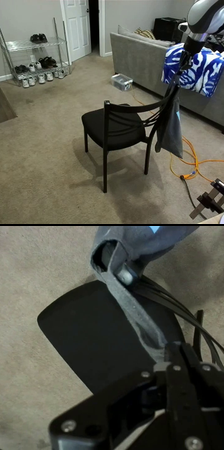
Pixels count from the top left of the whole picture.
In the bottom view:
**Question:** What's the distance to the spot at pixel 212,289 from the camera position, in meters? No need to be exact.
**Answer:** 1.05 m

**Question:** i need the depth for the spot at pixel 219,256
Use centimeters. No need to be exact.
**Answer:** 98 cm

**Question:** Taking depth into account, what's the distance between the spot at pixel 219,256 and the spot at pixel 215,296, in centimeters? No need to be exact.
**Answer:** 19 cm

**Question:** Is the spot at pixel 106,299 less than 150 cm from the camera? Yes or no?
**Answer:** yes

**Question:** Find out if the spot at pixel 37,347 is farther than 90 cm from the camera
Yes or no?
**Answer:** yes

